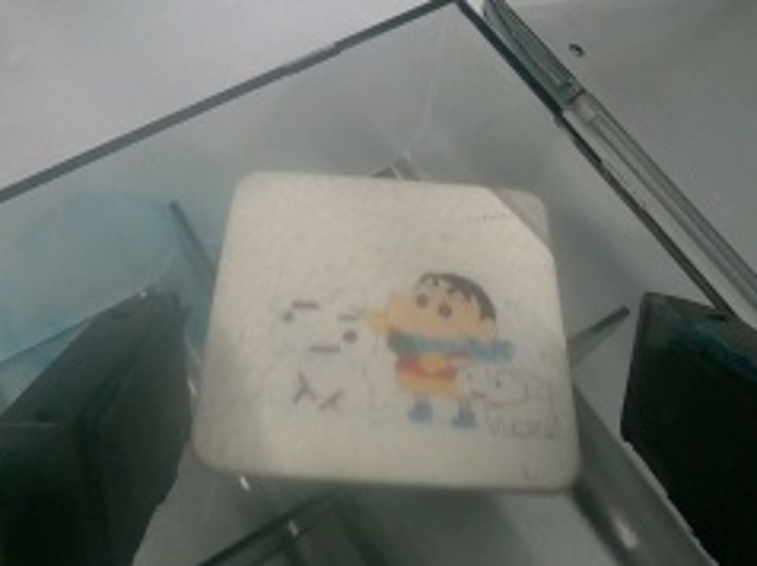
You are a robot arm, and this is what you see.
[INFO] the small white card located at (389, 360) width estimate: 55 mm
